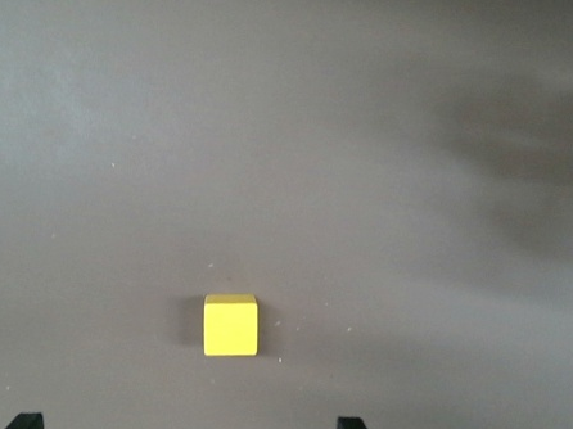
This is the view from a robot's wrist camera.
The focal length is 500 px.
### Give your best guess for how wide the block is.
4.9 cm

